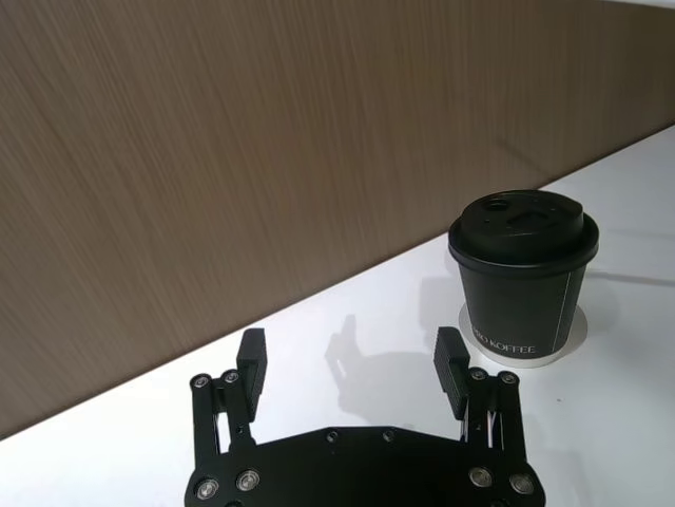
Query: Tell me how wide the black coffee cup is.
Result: 8.0 cm
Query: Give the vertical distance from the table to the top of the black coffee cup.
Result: It reaches 11.8 cm.
